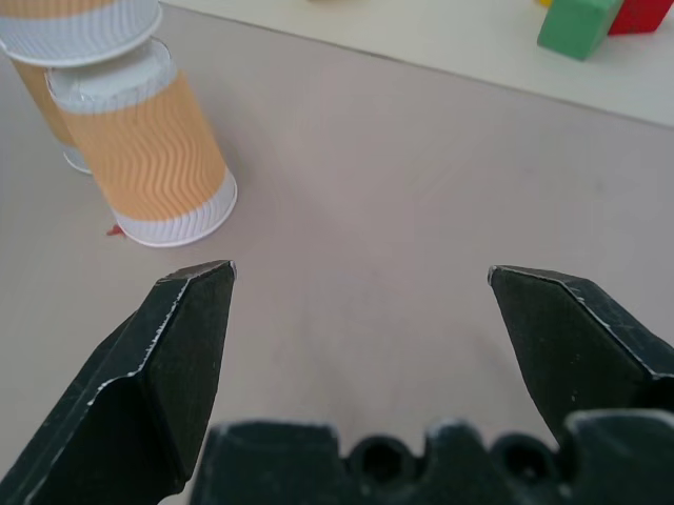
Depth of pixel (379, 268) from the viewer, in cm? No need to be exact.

22 centimetres

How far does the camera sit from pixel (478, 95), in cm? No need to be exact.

32 centimetres

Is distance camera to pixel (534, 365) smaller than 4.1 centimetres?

no

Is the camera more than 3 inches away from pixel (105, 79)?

yes

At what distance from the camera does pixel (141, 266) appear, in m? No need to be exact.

0.23 metres

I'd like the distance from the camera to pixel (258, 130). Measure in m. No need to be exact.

0.29 metres

